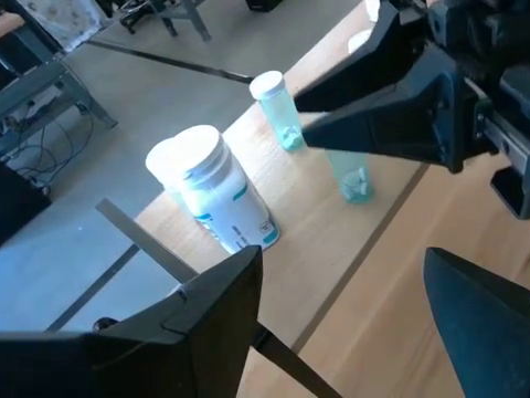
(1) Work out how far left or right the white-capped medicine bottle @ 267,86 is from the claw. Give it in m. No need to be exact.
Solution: About 0.05 m left, I think.
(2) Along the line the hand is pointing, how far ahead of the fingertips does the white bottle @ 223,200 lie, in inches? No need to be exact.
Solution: 4 in or so.
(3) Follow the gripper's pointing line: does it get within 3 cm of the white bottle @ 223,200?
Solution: No
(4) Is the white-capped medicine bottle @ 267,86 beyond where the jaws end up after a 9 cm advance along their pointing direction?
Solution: Yes
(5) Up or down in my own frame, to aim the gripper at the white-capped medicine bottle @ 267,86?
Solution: You'd move up.
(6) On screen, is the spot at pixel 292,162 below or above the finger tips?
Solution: In the 2D image, the spot at pixel 292,162 is above the finger tips.
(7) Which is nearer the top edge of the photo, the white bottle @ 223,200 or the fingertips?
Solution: The white bottle @ 223,200 is closer to the top edge than the fingertips.
